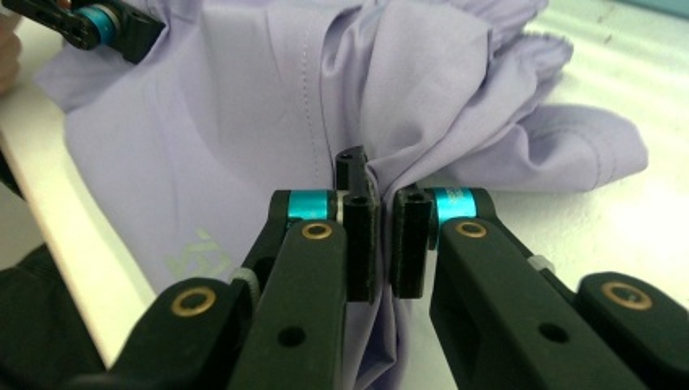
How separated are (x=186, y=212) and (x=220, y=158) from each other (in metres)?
0.024

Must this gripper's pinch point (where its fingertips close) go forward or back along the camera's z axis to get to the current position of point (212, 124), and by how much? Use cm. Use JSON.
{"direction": "forward", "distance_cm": 2.5}

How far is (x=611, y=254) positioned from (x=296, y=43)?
0.380 ft

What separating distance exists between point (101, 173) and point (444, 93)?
140 millimetres

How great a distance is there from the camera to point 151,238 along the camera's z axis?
12.7 centimetres

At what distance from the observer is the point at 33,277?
0.932 feet

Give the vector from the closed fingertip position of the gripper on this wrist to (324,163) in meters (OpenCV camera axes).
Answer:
(-0.015, -0.017, 0.003)

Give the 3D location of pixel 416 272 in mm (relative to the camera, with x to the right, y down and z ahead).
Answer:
(18, 19, 85)

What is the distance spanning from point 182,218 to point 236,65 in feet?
0.192

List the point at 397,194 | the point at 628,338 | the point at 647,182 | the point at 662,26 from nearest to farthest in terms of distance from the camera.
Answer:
the point at 628,338 → the point at 397,194 → the point at 647,182 → the point at 662,26

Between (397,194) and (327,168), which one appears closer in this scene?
(397,194)

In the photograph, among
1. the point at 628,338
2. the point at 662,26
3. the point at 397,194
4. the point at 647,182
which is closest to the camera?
the point at 628,338

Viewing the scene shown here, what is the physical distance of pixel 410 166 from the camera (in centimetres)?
8.9

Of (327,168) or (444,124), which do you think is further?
(327,168)

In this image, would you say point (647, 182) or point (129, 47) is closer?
point (647, 182)

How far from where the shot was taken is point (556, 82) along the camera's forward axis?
0.141 m

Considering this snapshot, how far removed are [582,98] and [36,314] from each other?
1.221 feet

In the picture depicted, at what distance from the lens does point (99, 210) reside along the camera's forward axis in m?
0.155

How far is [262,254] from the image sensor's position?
0.233 feet

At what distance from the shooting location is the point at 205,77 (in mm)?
139

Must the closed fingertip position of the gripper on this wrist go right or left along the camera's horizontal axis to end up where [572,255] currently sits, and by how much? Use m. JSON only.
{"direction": "right", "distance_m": 0.061}

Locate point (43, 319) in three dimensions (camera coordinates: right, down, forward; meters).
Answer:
(-0.225, 0.093, 0.263)

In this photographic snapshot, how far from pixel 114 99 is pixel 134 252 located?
7.7cm

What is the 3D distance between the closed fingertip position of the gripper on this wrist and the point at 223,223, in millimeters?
53

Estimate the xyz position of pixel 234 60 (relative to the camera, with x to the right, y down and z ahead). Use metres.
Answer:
(-0.039, -0.047, 0.125)

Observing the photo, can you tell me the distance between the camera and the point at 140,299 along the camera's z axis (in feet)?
0.421

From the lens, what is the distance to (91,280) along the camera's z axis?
139 millimetres
